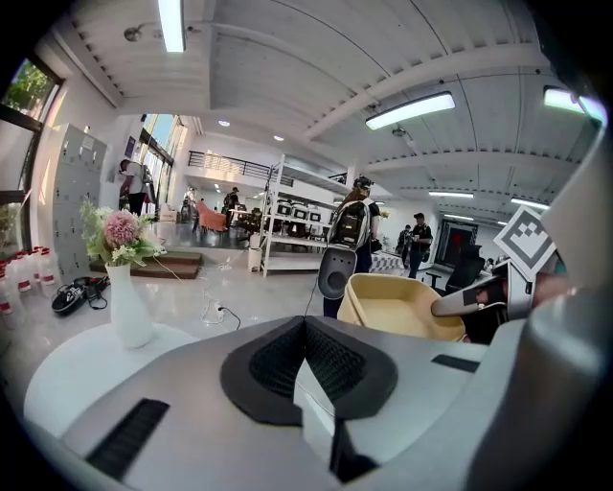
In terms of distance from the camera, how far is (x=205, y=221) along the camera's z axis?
8.902 feet

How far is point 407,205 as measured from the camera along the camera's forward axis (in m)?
4.215

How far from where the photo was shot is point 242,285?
1.848 m

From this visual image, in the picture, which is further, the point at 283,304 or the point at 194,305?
the point at 283,304

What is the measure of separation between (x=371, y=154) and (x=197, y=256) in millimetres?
4030

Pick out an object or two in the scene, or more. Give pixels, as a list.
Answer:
- tray [397, 312]

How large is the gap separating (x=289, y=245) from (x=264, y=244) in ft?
4.284

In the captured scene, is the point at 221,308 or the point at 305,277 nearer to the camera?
the point at 221,308

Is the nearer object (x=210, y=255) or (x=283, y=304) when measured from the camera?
(x=283, y=304)

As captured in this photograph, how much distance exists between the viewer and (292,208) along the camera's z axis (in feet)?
7.657

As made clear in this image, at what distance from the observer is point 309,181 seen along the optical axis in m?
2.713

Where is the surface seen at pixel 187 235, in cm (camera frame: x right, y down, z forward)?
(-268.5, -27.8, 284.0)

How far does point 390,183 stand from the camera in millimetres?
3851

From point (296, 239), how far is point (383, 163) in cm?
276.4

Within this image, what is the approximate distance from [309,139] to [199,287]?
3120mm

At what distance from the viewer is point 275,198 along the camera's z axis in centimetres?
207.5

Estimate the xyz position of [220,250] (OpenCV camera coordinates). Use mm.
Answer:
(-1457, 63, 2381)

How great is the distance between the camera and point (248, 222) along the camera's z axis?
2967 millimetres
